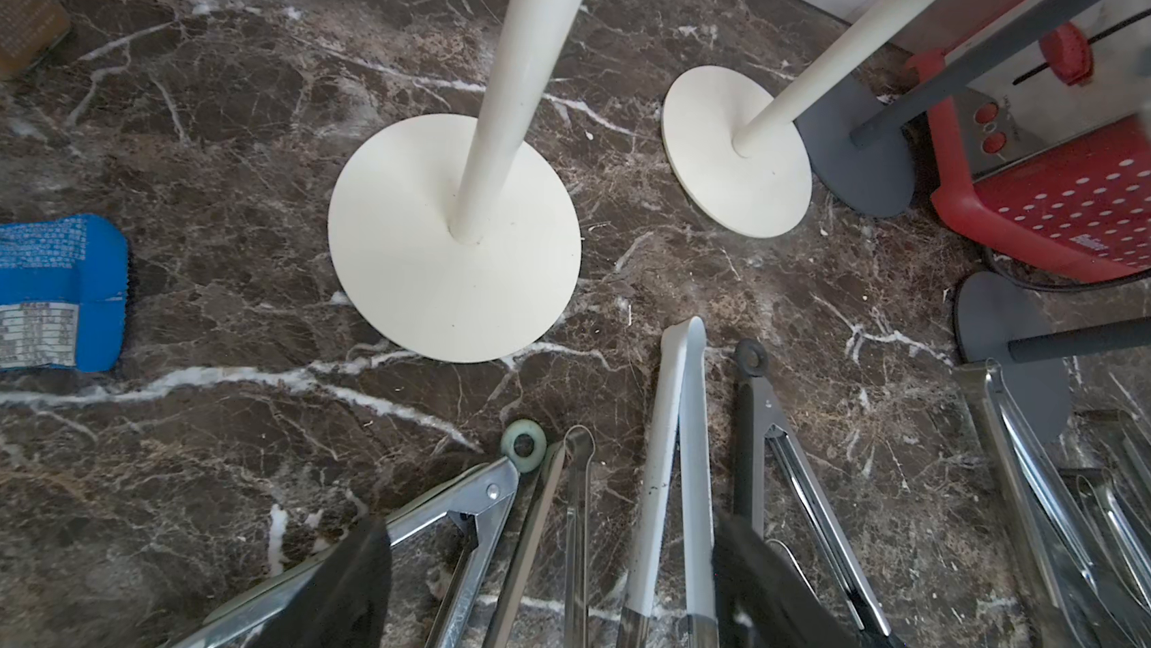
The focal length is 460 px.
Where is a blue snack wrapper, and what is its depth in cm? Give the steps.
Location: (11, 293)
Opposite edges: (8, 224), (17, 368)
Apparent size = √((17 - 8)² + (368 - 224)²) = 144 px
Physical size ≈ 5.5 cm
Depth = focal length · physical size / apparent size = 460 · 5.5 / 144 = 17.6 cm
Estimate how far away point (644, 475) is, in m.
0.246
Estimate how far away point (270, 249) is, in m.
0.224
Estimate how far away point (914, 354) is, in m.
0.361
